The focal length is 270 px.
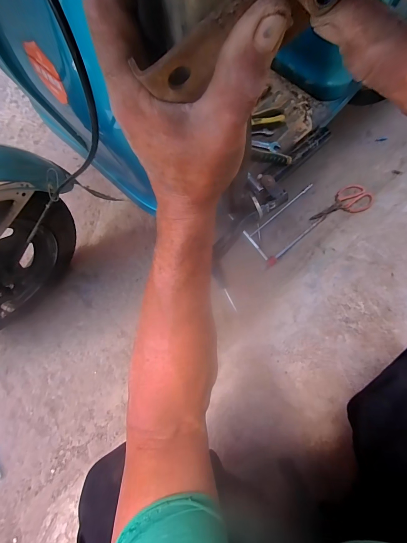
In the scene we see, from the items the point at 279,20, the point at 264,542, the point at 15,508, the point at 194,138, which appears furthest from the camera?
the point at 15,508

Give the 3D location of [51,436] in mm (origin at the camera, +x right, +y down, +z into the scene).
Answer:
(-393, 427, 701)

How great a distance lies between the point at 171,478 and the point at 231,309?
0.568 meters

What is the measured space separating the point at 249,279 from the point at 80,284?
504 mm

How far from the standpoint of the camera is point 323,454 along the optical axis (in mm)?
577

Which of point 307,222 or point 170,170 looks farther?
point 307,222

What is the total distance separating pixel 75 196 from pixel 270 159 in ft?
2.013

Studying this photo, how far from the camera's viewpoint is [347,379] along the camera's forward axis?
64.0 centimetres

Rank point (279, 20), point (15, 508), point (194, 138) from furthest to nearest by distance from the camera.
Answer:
point (15, 508) → point (194, 138) → point (279, 20)

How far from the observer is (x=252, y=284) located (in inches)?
31.40

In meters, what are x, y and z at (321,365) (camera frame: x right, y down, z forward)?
(0.289, 0.230, 0.662)

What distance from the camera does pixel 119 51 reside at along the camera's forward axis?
13.5 centimetres

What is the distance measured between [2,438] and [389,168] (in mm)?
1412

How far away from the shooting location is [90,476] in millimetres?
324

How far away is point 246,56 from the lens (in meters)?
0.123

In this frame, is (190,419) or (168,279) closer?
(168,279)

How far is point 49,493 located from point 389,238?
1133 mm

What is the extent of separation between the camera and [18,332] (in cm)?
77.6

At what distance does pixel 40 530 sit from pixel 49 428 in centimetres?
21.1

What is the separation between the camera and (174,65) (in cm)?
12.9

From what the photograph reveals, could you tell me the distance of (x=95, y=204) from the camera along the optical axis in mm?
858

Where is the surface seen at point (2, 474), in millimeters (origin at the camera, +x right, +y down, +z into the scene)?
(-506, 510, 681)

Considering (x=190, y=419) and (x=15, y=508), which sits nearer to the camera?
(x=190, y=419)
